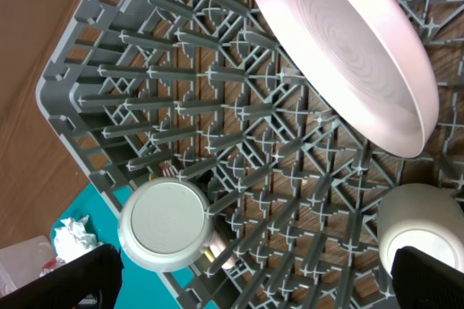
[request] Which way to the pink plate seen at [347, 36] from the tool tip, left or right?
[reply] right
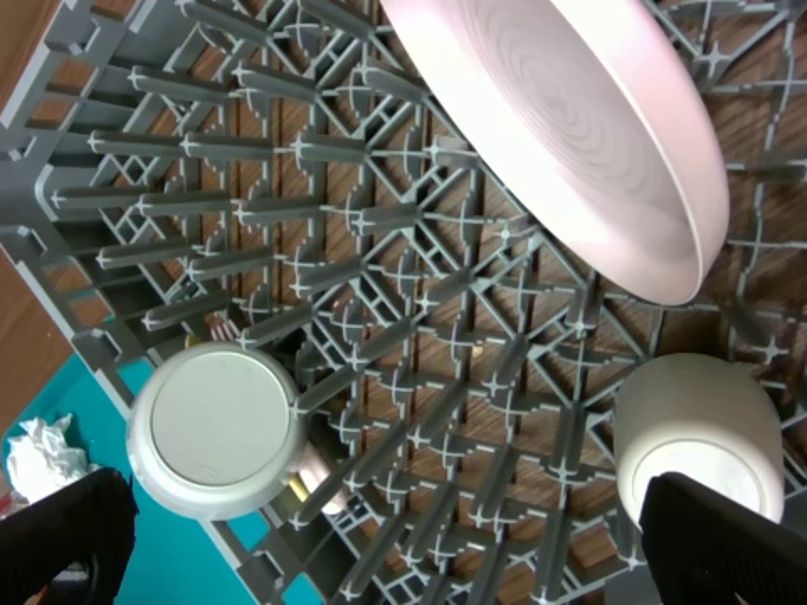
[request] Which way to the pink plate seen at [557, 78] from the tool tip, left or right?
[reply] right
